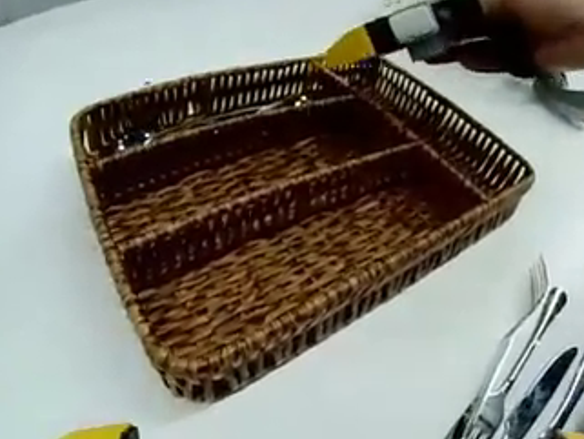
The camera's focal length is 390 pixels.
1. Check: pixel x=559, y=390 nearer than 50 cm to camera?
yes
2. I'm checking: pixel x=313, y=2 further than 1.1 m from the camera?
no
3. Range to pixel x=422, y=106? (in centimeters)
40.1 cm
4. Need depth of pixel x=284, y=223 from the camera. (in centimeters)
27.2 cm
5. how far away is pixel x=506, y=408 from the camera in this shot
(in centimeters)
19.9 cm
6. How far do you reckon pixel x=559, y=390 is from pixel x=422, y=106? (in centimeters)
32.2 cm
